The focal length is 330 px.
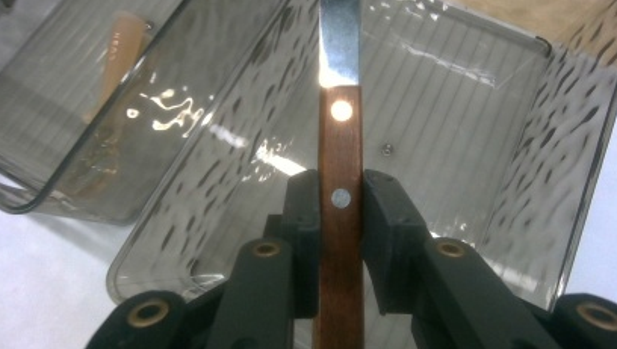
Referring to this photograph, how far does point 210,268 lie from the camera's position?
0.197 meters

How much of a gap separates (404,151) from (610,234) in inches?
5.38

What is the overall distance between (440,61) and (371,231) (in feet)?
0.630

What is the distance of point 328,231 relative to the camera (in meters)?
0.086

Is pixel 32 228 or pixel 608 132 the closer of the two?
pixel 608 132

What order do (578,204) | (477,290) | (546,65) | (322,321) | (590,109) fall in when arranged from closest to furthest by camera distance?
(477,290)
(322,321)
(578,204)
(590,109)
(546,65)

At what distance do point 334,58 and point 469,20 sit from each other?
0.201 m

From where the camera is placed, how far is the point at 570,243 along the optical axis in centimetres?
12.5

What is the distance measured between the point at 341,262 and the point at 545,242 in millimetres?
108

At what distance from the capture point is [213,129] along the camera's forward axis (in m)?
0.147

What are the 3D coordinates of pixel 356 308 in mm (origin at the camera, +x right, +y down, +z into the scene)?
(12, 35, 85)

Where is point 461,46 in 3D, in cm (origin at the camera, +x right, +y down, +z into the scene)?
(10.9, -9.1, 23.1)

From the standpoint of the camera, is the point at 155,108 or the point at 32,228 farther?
the point at 32,228

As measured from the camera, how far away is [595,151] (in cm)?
13.6

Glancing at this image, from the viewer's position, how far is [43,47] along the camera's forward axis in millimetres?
240

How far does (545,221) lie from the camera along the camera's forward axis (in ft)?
0.479

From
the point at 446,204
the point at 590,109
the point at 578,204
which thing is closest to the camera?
the point at 578,204

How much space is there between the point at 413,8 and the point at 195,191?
202 mm

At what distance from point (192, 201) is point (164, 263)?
33 mm

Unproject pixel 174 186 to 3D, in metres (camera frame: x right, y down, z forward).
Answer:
(-0.056, 0.005, 0.138)

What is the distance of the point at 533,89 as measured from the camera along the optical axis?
22.3cm

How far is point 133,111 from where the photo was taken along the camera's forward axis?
0.158 meters
